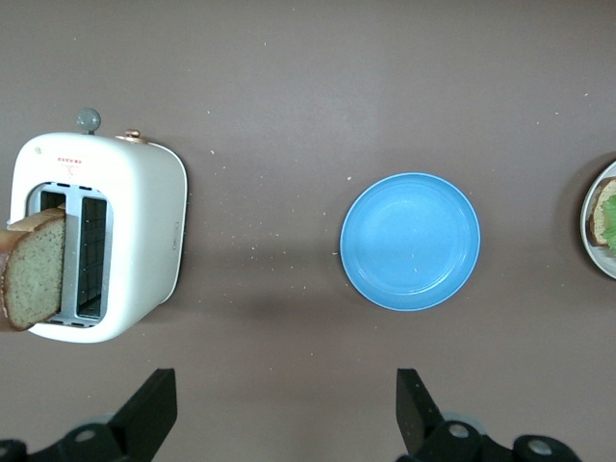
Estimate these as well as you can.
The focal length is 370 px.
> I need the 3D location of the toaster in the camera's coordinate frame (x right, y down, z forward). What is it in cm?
(-19.2, -4.8, 37.3)
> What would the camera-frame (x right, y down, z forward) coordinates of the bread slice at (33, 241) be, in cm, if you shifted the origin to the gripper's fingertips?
(-24.5, -5.7, 17.5)
